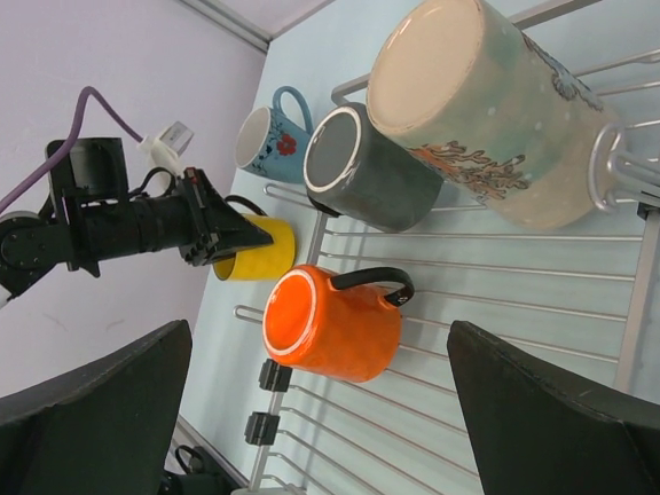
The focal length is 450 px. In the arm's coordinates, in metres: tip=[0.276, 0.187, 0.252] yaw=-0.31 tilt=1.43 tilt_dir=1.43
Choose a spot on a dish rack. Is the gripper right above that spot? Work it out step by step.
Dish rack: at (371, 457)
Spot straight below the gripper: (604, 405)
Error right in the image ≈ -0.208 m
Error up in the image ≈ -0.016 m
Image right, in the arm's axes = (cos(yaw), sin(yaw)) = (cos(-0.31), sin(-0.31)) = (0.952, -0.305)
Image up, in the arm's axes = (-sin(yaw), cos(yaw)) = (0.305, 0.952)
Move = error right · image right + error up · image up = -0.208 · (0.952, -0.305) + (-0.016) · (0.305, 0.952) = (-0.203, 0.048) m
Goal = tip + move = (0.276, 0.187) + (-0.203, 0.048) = (0.073, 0.235) m
Distance to move = √((-0.203)² + 0.048²) = 0.209 m
Lined up (within 0.02 m)? 0.209 ≥ 0.02, so no
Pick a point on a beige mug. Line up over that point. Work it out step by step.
Beige mug: at (466, 92)
Spot straight below the gripper: (604, 405)
Error right in the image ≈ 0.043 m (measured in the arm's xy plane; from this camera angle, the point appears left of the landing spot)
Error up in the image ≈ 0.109 m
Image right, in the arm's axes = (cos(yaw), sin(yaw)) = (cos(-0.31), sin(-0.31)) = (0.952, -0.305)
Image up, in the arm's axes = (-sin(yaw), cos(yaw)) = (0.305, 0.952)
Move = error right · image right + error up · image up = 0.043 · (0.952, -0.305) + 0.109 · (0.305, 0.952) = (0.074, 0.091) m
Goal = tip + move = (0.276, 0.187) + (0.074, 0.091) = (0.350, 0.278) m
Distance to move = √(0.074² + 0.091²) = 0.117 m
Lined up before moving (within 0.02 m)? 0.117 ≥ 0.02, so no
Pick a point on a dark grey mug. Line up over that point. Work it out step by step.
Dark grey mug: at (359, 174)
Spot straight below the gripper: (604, 405)
Error right in the image ≈ -0.077 m
Error up in the image ≈ 0.165 m
Image right, in the arm's axes = (cos(yaw), sin(yaw)) = (cos(-0.31), sin(-0.31)) = (0.952, -0.305)
Image up, in the arm's axes = (-sin(yaw), cos(yaw)) = (0.305, 0.952)
Move = error right · image right + error up · image up = -0.077 · (0.952, -0.305) + 0.165 · (0.305, 0.952) = (-0.023, 0.181) m
Goal = tip + move = (0.276, 0.187) + (-0.023, 0.181) = (0.253, 0.368) m
Distance to move = √((-0.023)² + 0.181²) = 0.182 m
Lined up before moving (within 0.02 m)? 0.182 ≥ 0.02, so no
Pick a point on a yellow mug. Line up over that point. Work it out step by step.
Yellow mug: at (265, 262)
Spot straight below the gripper: (604, 405)
Error right in the image ≈ -0.320 m
Error up in the image ≈ 0.217 m
Image right, in the arm's axes = (cos(yaw), sin(yaw)) = (cos(-0.31), sin(-0.31)) = (0.952, -0.305)
Image up, in the arm's axes = (-sin(yaw), cos(yaw)) = (0.305, 0.952)
Move = error right · image right + error up · image up = -0.320 · (0.952, -0.305) + 0.217 · (0.305, 0.952) = (-0.238, 0.304) m
Goal = tip + move = (0.276, 0.187) + (-0.238, 0.304) = (0.038, 0.491) m
Distance to move = √((-0.238)² + 0.304²) = 0.386 m
Lined up before moving (within 0.02 m)? 0.386 ≥ 0.02, so no
